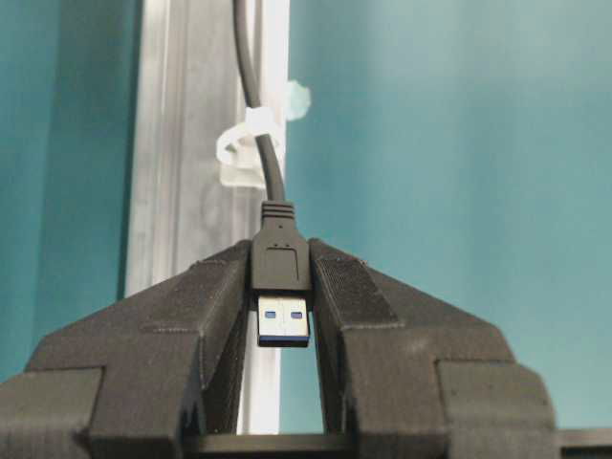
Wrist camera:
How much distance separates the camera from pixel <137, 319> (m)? 0.080m
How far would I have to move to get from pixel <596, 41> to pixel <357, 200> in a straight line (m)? 0.140m
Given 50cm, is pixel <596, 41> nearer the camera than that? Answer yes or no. yes
